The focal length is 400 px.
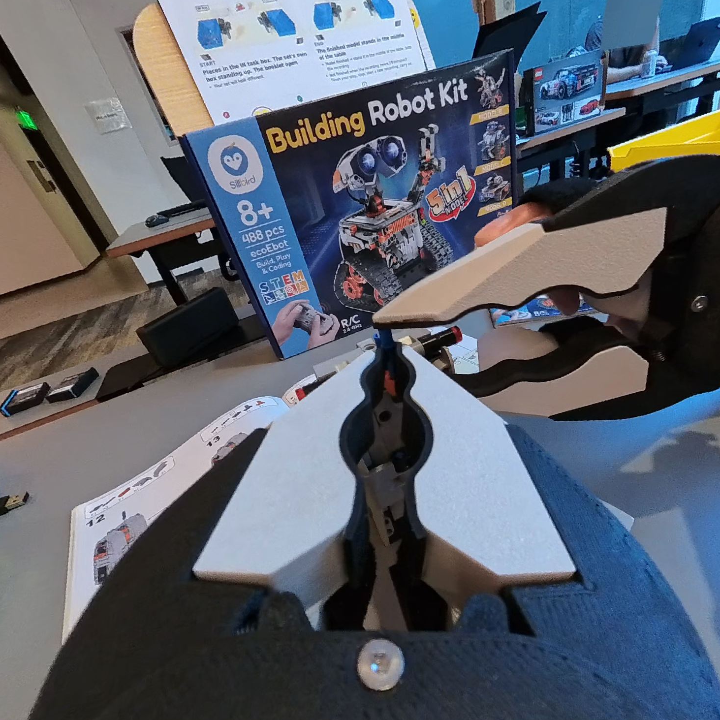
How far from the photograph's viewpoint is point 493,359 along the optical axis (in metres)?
0.179

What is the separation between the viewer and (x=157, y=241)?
1.572 m

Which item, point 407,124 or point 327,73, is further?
point 327,73

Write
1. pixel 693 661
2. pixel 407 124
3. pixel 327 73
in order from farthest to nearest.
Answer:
pixel 327 73 → pixel 407 124 → pixel 693 661

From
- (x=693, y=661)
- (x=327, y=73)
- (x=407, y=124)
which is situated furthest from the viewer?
(x=327, y=73)

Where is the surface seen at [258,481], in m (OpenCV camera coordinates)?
(-0.020, 0.025, 0.082)

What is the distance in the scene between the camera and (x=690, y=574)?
16.0 cm

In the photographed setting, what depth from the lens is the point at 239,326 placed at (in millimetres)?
597

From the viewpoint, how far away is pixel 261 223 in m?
0.396

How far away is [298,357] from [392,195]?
0.655 feet

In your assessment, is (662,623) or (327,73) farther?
(327,73)

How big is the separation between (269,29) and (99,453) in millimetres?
481

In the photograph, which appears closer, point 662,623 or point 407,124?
point 662,623

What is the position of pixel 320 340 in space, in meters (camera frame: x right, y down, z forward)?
(-0.043, -0.020, 0.465)

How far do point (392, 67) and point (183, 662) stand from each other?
620mm

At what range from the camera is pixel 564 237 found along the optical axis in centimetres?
12.7

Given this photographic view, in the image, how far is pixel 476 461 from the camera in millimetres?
82

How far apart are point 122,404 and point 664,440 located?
1.699ft

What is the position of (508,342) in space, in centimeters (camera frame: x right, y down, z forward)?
(7.1, -0.8, 18.4)

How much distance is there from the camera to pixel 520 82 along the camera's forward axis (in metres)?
1.901

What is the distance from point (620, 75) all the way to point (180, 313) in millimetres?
3032

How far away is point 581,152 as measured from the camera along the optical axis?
219.6cm

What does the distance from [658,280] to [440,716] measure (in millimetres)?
164
